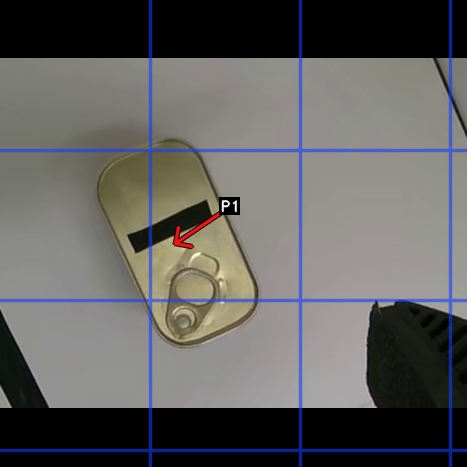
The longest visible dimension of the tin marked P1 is 100 millimetres.
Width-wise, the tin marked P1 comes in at 55 millimetres.
